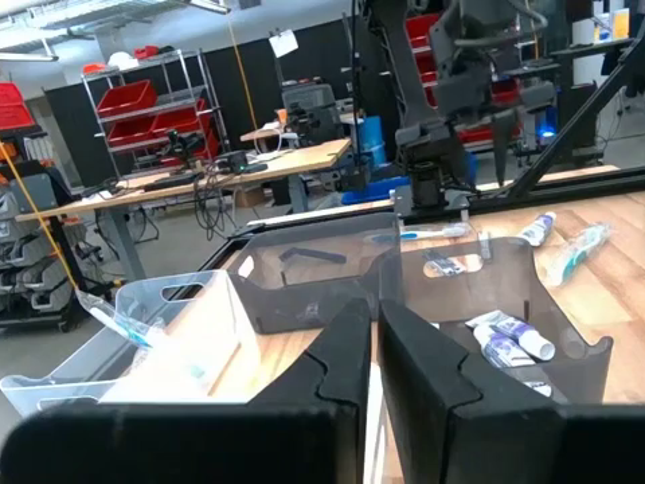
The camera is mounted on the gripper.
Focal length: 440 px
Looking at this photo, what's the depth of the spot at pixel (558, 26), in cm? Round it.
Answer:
349 centimeters
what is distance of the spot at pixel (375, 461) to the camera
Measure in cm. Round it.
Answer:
29 centimeters
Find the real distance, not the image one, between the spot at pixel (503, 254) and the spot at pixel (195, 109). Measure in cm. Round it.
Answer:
461 centimeters
